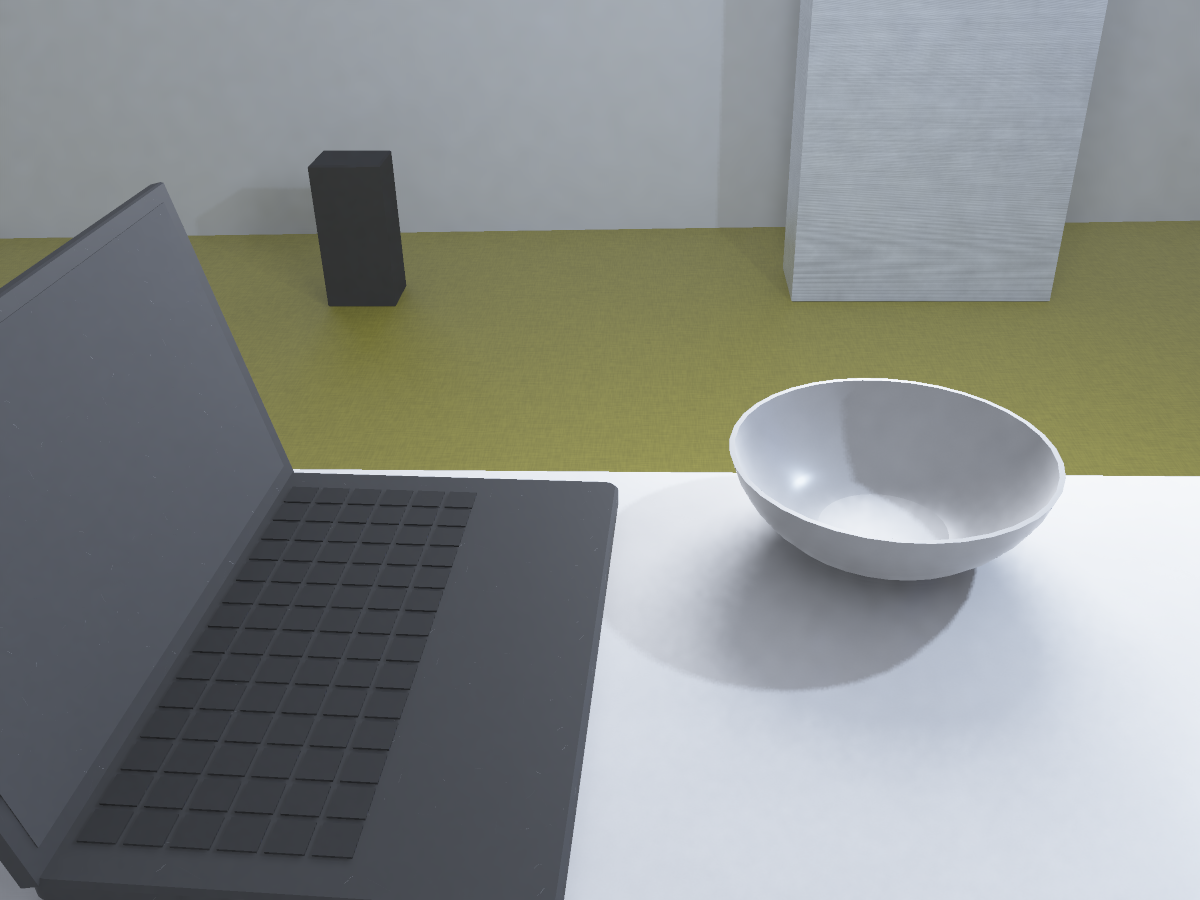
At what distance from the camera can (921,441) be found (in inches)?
26.66

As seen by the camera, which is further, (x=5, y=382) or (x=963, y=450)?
(x=963, y=450)

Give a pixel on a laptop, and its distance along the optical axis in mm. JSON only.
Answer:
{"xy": [264, 622], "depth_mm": 559}

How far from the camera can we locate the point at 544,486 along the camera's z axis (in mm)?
666

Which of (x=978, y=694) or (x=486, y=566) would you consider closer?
(x=978, y=694)

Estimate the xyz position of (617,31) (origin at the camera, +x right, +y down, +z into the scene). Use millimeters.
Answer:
(44, -1049, 2822)

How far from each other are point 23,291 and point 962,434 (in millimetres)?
499

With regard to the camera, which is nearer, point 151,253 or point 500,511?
point 151,253

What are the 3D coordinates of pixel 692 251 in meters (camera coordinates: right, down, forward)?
(0.240, -0.514, 2.919)

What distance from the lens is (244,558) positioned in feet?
1.995

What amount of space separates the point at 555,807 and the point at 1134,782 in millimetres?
244

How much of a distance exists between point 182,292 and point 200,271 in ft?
0.089

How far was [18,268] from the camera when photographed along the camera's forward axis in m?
2.905

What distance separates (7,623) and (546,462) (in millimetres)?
1577

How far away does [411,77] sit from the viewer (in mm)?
2883

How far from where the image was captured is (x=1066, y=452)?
200.2 cm

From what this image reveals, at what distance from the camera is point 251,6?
2.801 meters

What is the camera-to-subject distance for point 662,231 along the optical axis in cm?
305.7
